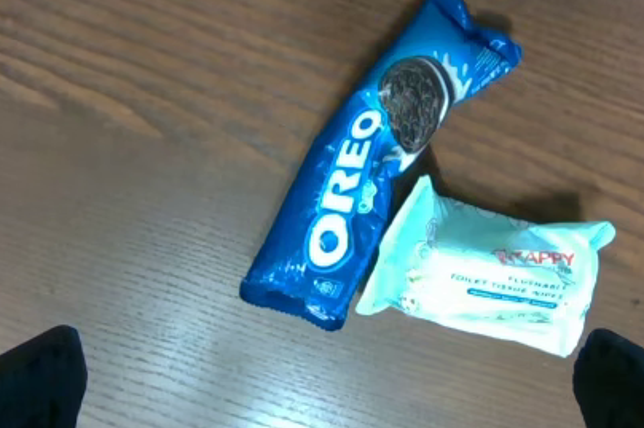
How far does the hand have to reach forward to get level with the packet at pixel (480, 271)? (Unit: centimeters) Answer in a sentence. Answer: The along-axis distance from the fingertips to the packet at pixel (480, 271) works out to 14.2 centimeters.
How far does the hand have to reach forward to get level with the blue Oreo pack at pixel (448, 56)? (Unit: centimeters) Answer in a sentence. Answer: The along-axis distance from the fingertips to the blue Oreo pack at pixel (448, 56) works out to 19.1 centimeters.
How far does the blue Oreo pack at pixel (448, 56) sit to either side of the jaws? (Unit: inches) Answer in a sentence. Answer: Seen from the wrist camera, the blue Oreo pack at pixel (448, 56) is offset from the fingertips by 2.4 inches right.
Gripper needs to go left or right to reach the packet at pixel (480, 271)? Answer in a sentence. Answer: With the gripper as reference, the packet at pixel (480, 271) sits to the right.
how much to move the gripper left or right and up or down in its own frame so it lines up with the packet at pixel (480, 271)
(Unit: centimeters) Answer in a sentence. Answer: To line the gripper up with the packet at pixel (480, 271) in its own frame, it should move 7.7 centimeters right and 8.6 centimeters down.
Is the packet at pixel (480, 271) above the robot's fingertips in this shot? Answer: Yes.
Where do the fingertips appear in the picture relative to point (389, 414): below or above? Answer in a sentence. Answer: The fingertips appear above point (389, 414) in the picture.
